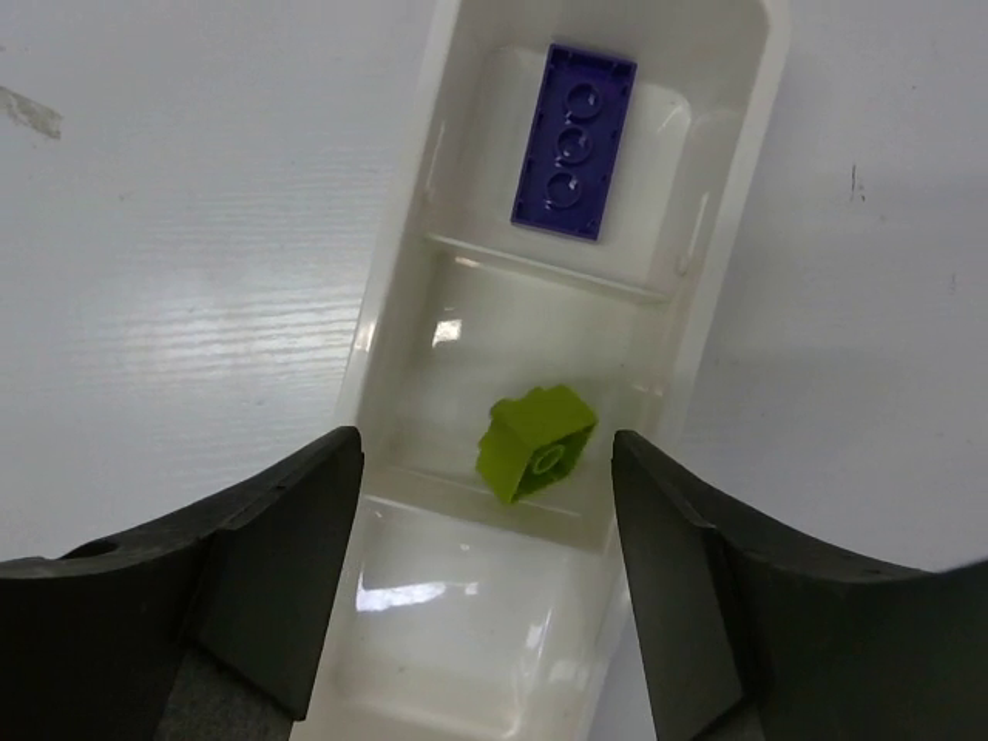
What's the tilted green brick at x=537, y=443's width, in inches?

1.6 inches.

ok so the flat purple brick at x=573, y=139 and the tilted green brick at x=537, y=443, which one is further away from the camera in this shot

The flat purple brick.

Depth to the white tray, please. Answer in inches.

7.3 inches.

